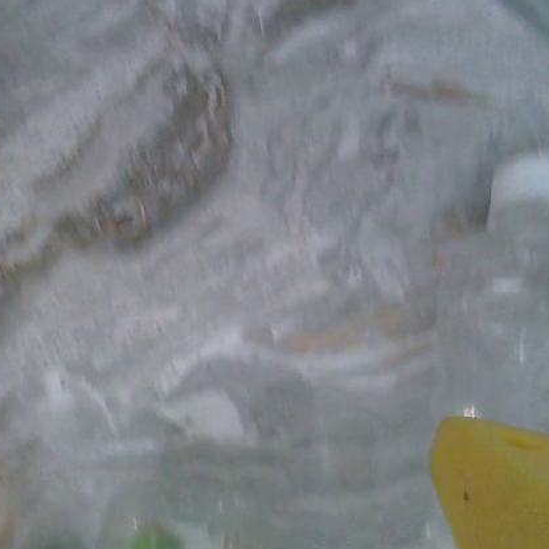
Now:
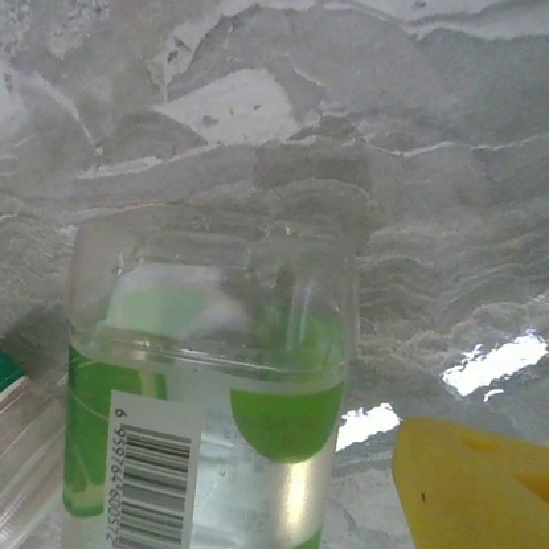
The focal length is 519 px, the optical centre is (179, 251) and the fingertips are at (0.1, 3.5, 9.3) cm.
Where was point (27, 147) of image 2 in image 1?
[68, 426]
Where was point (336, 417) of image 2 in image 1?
out of view
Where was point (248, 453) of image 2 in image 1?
out of view
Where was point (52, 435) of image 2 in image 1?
out of view
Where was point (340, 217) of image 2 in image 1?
[268, 490]
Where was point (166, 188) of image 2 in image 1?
[157, 461]
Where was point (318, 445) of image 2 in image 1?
out of view
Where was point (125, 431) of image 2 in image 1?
out of view
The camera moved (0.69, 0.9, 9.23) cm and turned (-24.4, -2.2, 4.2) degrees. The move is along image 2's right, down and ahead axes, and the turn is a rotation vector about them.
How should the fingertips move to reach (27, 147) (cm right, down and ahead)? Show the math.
Match in image 1: (68, 426)
Lens distortion: small
Corrected for the turn = (68, 426) rotated by (24.4, 2.2, -4.2) degrees = (98, 205)
Parallax in x = 98 - 27 = 71 px
Pixels from centre = 98 - 179 = -81 px
Depth = (focal length · move right - pixels from centre · move ahead) / parallax = (519 · 0.69 - (-81) · 9.23) / 71 = (358.11 - (-747.63)) / 71 = 1105.74 / 71 = 15.6 cm
Right of the camera = (x - centre x) · depth / focal length = (27 - 179) · 15.6 / 519 = -4.6 cm
Down from the camera = (y - centre y) · depth / focal length = (147 - 251) · 15.6 / 519 = -3.1 cm
From the fingertips = (right, down, depth) - fingertips = (-4.6, -3.1, 15.6) - (0.1, 3.5, 9.3) = (-4.7, -6.6, 6.3) cm
Between the fingers? no
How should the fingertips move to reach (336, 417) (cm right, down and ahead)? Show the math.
Match in image 1: out of view, so can't triangulate
Depth by eye ≈ 9.5 cm
Right of the camera = (x - centre x) · depth / focal length = (336 - 179) · 9.5 / 519 = 2.9 cm
Down from the camera = (y - centre y) · depth / focal length = (417 - 251) · 9.5 / 519 = 3.0 cm
From the fingertips = (right, down, depth) - fingertips = (2.9, 3.0, 9.5) - (0.1, 3.5, 9.3) = (2.8, -0.5, 0.2) cm
Between the fingers? maybe
